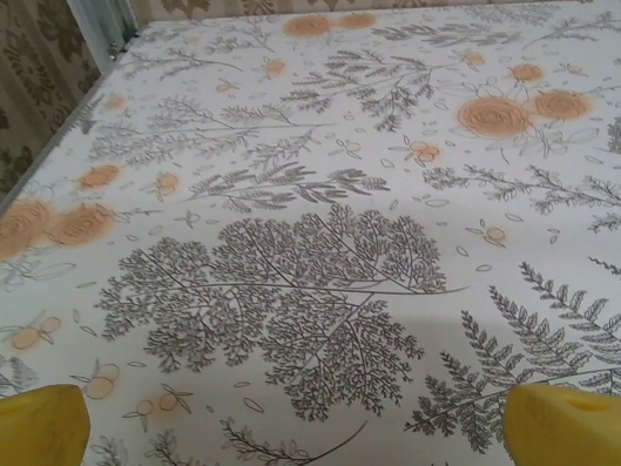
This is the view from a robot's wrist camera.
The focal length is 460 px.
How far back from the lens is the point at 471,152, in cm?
Around 25.3 centimetres.
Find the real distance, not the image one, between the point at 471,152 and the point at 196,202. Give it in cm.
Around 15.3 centimetres.
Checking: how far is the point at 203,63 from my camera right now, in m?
Around 0.352 metres.
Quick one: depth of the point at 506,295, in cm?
Around 19.1 centimetres.
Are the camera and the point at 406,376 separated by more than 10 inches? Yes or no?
No.
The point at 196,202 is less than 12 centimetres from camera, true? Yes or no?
No.
